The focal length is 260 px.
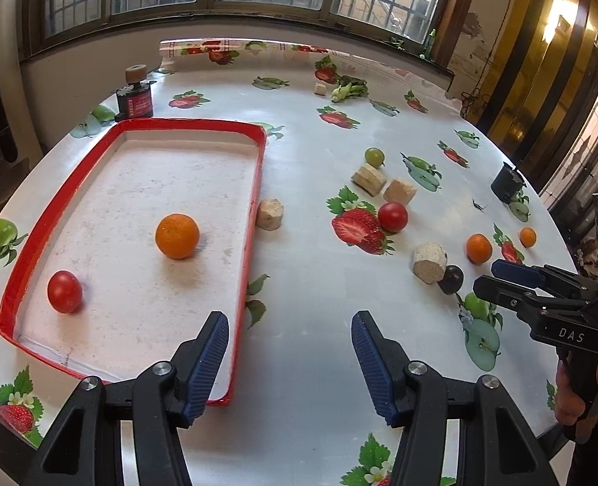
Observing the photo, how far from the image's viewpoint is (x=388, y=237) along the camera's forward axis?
0.266 metres

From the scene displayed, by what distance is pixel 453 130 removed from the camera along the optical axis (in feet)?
1.938

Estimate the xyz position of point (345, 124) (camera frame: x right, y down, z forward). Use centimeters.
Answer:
(8.2, -20.5, 42.0)

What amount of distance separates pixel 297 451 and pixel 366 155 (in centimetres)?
33.9

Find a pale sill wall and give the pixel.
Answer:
(88,74)

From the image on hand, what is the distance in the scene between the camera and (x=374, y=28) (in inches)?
40.38

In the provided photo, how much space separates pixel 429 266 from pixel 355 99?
46.1 centimetres

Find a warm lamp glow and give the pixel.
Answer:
(560,18)

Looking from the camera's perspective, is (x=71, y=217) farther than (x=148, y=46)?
No

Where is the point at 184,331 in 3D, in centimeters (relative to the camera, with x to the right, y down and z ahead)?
(-7.9, 6.1, 16.5)

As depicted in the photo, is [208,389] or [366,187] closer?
[208,389]

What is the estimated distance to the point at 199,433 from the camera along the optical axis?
4.91 inches

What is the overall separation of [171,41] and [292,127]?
390 mm

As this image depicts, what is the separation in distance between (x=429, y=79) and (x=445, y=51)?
22.0 centimetres

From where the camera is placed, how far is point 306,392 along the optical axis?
0.519 ft

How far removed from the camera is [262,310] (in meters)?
0.190

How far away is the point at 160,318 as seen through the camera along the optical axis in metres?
0.165

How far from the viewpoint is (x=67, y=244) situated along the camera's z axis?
0.582 ft

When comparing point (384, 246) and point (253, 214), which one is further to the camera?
point (384, 246)
